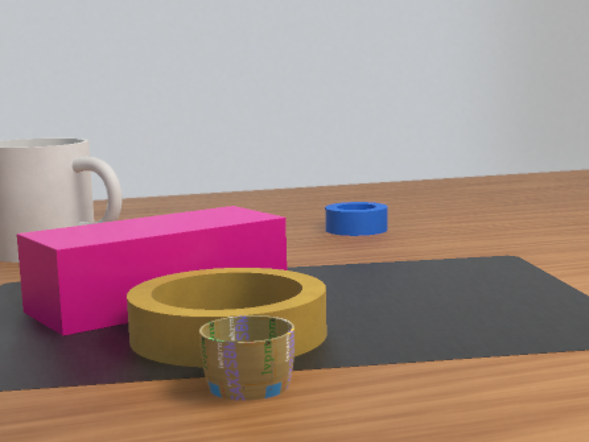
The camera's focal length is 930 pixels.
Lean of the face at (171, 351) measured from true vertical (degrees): 0°
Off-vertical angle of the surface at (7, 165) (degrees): 0°
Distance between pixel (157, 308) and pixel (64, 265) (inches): 3 in
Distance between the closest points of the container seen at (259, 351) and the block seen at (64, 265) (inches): 4 in
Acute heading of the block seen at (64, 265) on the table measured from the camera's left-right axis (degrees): 35°
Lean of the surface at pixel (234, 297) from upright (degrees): 0°
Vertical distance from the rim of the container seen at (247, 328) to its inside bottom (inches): 1 in
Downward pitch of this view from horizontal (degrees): 10°
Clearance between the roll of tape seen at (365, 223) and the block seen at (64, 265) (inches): 6 in
